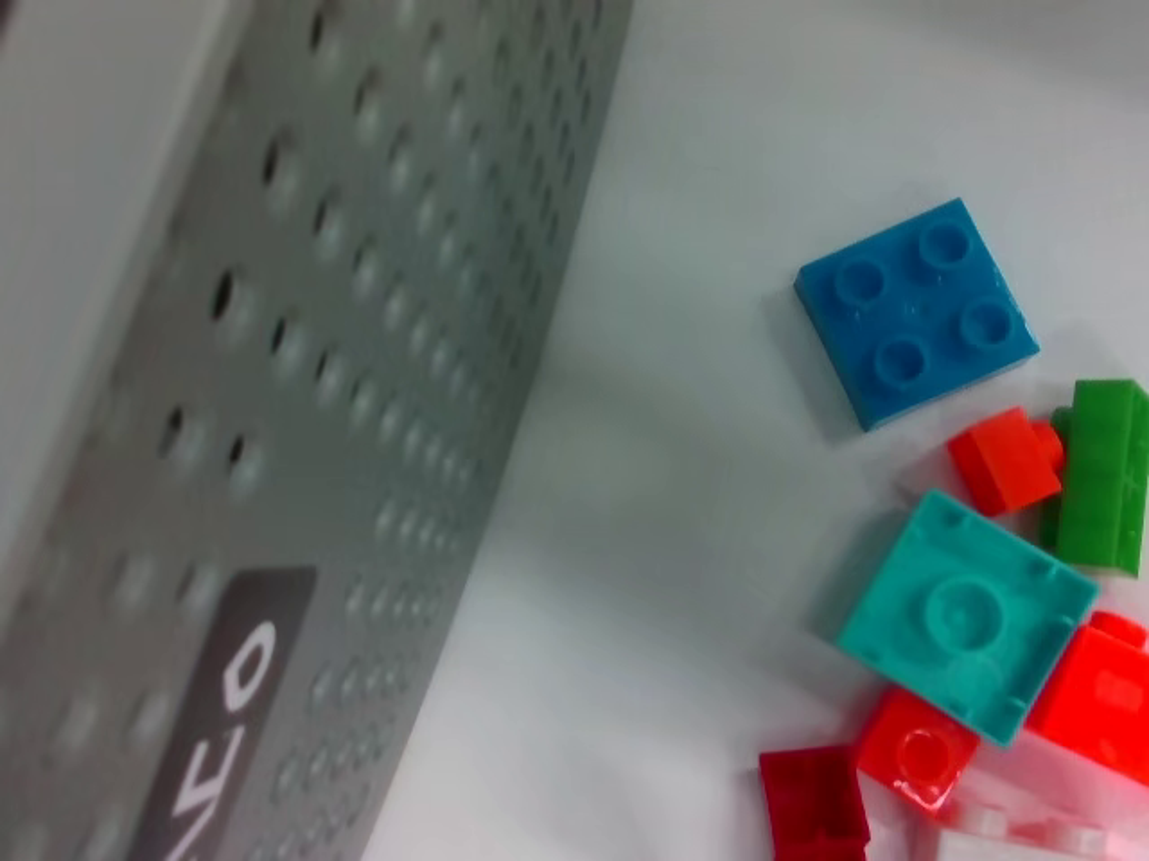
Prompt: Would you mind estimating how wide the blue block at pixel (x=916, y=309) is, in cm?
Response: Approximately 3.2 centimeters

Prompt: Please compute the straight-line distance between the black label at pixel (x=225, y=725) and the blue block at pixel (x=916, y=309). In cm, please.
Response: Approximately 13.8 centimeters

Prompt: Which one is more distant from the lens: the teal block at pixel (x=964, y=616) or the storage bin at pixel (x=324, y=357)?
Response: The teal block

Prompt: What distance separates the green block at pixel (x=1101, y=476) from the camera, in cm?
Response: Approximately 18.0 centimeters

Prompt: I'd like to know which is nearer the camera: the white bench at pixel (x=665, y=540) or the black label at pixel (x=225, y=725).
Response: The black label

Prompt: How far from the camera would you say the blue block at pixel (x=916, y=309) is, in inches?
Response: Approximately 7.5 inches

